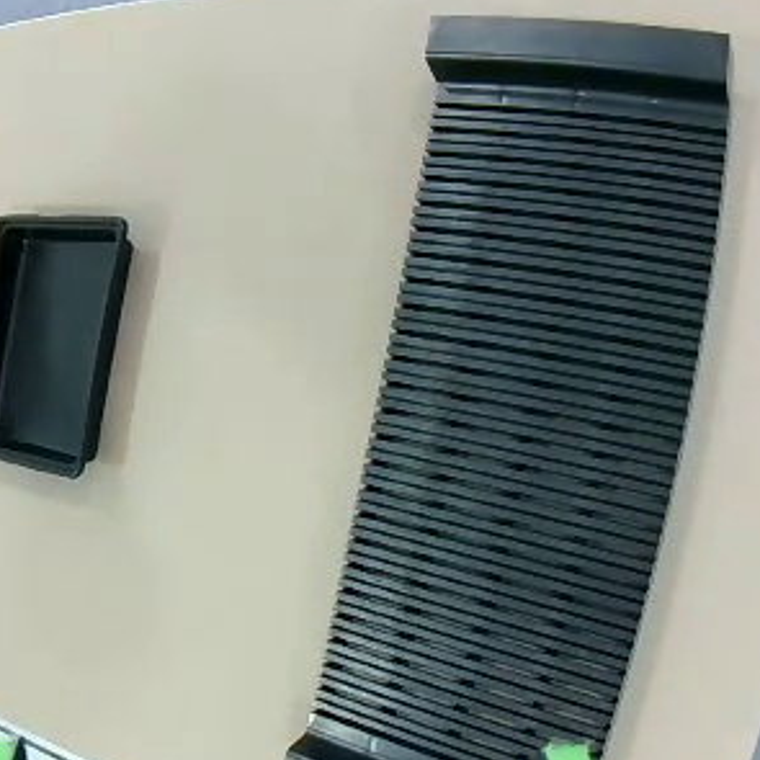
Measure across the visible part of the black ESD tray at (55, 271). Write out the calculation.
True size ~ 19.2 cm
Edges: (22, 465), (65, 216)
Size in pixels = sqrt((65 - 22)**2 + (465 - 216)**2) = 253 px
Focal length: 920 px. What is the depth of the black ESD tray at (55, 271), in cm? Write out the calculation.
Depth = focal length * true size / size in pixels = 920 * 19.2 / 253 = 69.8 cm
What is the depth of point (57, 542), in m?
0.70
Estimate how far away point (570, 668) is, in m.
0.48
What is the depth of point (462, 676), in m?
0.52
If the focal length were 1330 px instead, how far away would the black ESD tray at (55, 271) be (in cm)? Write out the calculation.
Depth = focal length * true size / size in pixels = 1330 * 19.2 / 253 = 100.9 cm
